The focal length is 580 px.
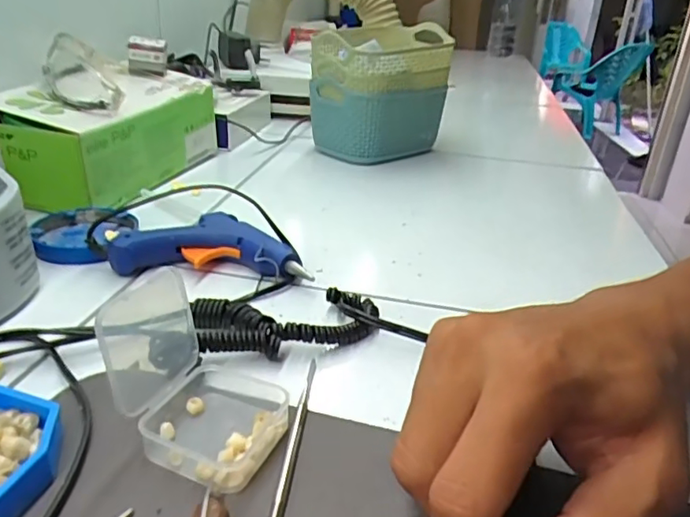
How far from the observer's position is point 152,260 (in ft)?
1.36

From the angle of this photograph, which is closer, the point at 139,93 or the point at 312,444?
the point at 312,444

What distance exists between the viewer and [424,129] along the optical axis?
0.73 meters

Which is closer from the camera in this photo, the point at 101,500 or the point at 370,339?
the point at 101,500

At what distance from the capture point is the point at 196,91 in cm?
58.8

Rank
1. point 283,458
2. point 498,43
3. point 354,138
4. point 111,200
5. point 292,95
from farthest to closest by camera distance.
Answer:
point 498,43 > point 292,95 > point 354,138 > point 111,200 > point 283,458

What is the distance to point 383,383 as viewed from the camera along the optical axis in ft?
1.04

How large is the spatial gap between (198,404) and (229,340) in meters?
0.05

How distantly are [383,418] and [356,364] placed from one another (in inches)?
1.94

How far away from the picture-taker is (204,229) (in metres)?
0.43

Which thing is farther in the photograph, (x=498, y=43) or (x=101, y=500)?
(x=498, y=43)

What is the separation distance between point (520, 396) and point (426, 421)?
4.2cm

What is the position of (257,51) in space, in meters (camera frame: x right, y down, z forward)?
(-0.127, -0.299, 0.830)

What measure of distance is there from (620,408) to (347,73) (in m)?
0.52

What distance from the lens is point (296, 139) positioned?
2.588 feet

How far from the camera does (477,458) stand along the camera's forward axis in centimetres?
17.8

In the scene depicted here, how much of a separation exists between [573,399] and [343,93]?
0.52 metres

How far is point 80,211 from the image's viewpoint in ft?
1.55

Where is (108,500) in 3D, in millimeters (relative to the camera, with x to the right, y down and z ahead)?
(-98, 100, 238)

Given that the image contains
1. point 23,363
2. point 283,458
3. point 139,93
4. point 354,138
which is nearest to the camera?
point 283,458

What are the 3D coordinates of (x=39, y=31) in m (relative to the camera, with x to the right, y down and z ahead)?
(-0.284, -0.212, 0.535)

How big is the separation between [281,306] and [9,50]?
37.4cm

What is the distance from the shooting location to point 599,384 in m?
0.19
